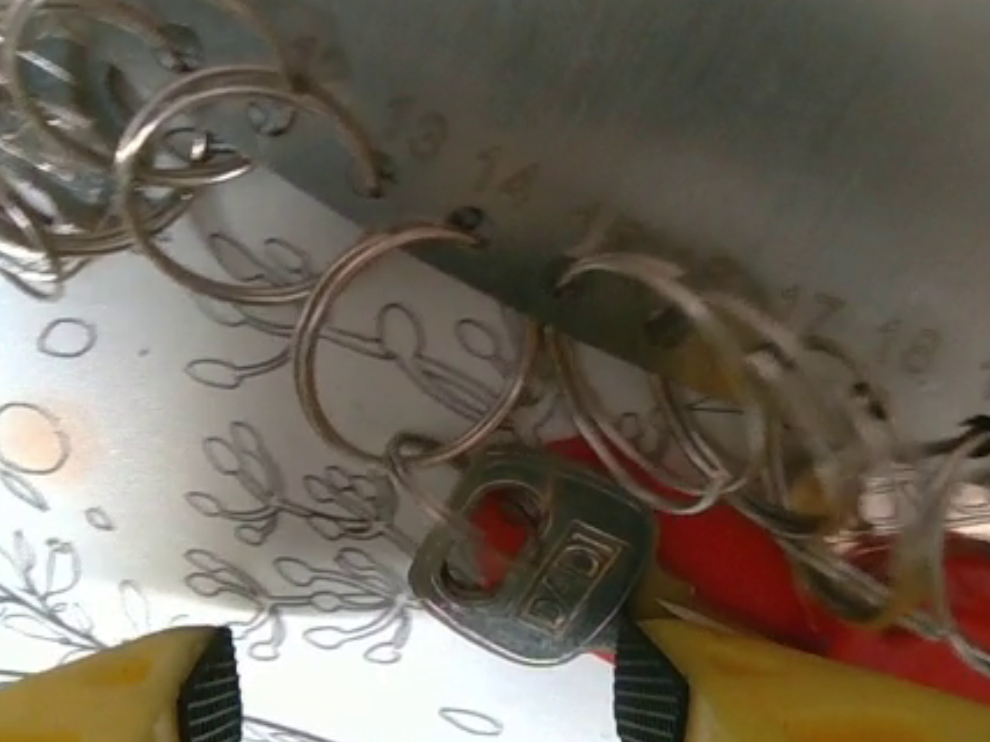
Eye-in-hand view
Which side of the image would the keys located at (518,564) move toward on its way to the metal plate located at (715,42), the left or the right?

right

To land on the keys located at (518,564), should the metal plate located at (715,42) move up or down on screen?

down

